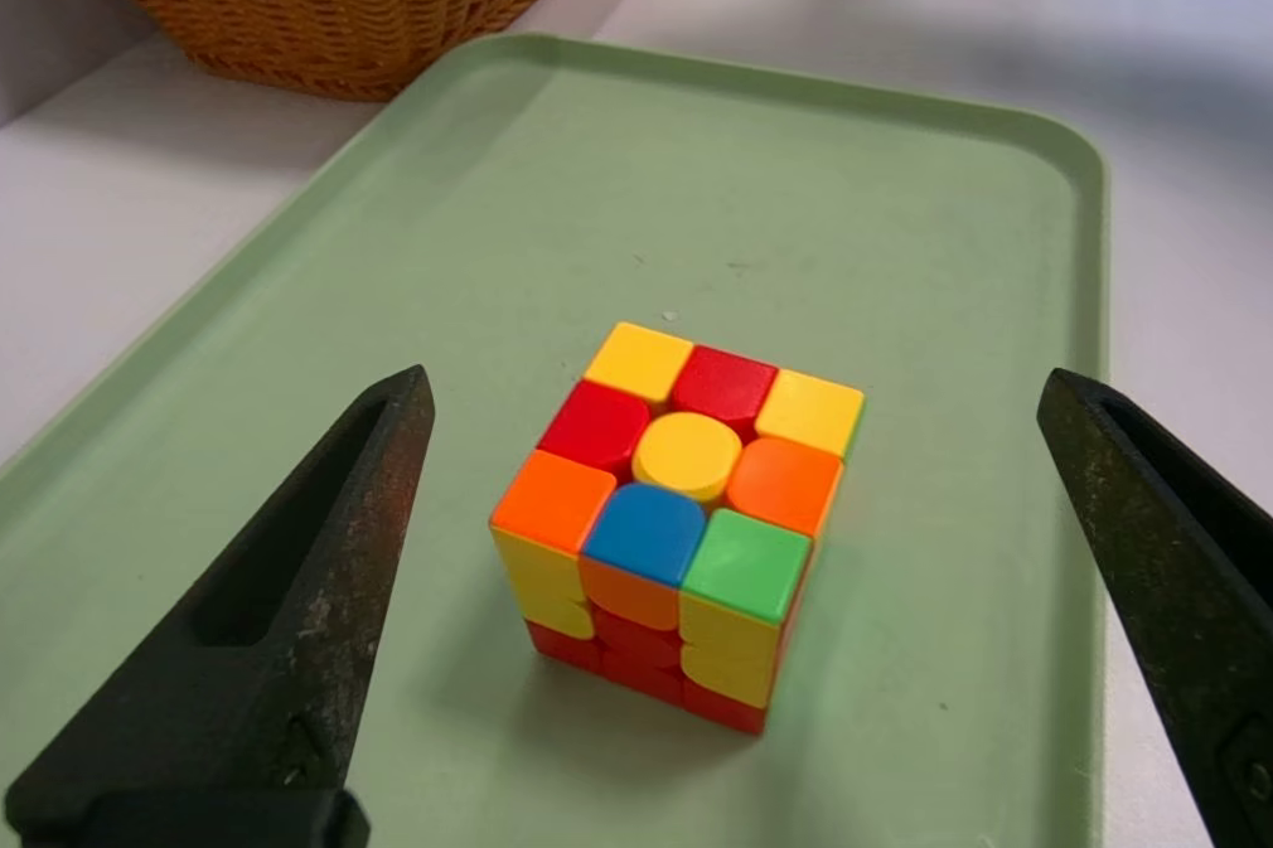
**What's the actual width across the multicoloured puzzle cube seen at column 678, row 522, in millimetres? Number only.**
55

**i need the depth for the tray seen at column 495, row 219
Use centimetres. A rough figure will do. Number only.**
29

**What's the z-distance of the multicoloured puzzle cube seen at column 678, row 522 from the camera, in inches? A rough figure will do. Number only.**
6

